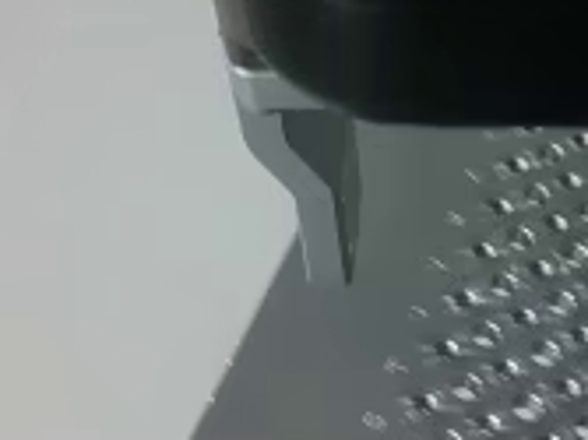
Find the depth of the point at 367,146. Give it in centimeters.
38.5
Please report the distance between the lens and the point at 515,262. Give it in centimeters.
35.4
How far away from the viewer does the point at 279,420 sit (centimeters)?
32.7
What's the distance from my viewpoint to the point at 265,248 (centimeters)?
36.3
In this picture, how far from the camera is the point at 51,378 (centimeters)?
34.0
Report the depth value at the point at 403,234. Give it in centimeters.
36.3
